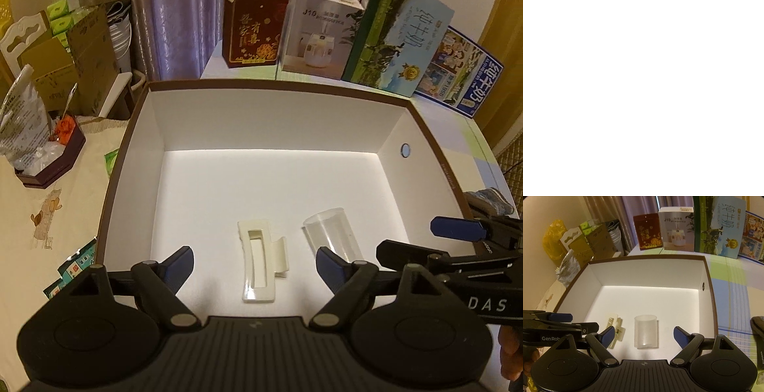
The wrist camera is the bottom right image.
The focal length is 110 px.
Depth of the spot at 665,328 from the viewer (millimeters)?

263 mm.

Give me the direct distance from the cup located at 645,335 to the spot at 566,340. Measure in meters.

0.20 m.

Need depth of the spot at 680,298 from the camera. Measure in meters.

0.31 m.

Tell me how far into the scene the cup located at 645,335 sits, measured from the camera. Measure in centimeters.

25 cm.

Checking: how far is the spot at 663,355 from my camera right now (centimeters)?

22 cm.

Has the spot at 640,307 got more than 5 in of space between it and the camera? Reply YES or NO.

YES.

